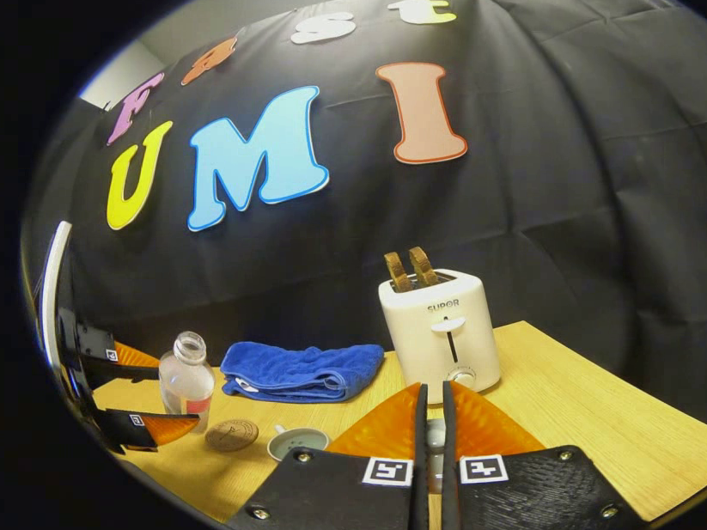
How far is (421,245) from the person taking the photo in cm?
51.1

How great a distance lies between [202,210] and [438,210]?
51.6cm

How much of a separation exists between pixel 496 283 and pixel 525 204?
195 mm

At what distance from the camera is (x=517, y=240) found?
0.47m

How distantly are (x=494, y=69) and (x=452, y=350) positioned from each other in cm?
72.3

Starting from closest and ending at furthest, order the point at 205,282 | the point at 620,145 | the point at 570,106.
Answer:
the point at 620,145 → the point at 570,106 → the point at 205,282

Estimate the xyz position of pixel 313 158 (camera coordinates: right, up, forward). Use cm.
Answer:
(-9.1, 23.5, 50.5)

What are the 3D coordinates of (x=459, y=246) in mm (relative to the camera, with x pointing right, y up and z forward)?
(204, 42, 501)

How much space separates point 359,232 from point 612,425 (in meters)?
0.51

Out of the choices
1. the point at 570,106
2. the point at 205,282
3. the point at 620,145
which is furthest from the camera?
the point at 205,282

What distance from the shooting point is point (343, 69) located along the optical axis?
501 mm

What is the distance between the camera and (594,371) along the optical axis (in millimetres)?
205

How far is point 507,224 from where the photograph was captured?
0.48m

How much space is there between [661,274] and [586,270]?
16.0cm

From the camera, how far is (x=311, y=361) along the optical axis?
48.5 centimetres

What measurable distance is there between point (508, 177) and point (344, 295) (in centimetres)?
43.3

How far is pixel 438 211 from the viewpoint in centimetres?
50.3

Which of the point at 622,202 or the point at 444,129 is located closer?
the point at 622,202

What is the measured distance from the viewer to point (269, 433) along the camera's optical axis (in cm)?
28.8

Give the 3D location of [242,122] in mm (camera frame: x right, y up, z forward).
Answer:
(-291, 367, 529)

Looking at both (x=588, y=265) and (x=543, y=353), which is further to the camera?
(x=588, y=265)

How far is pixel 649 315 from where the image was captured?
0.795ft

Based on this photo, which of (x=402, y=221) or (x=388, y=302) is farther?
(x=402, y=221)
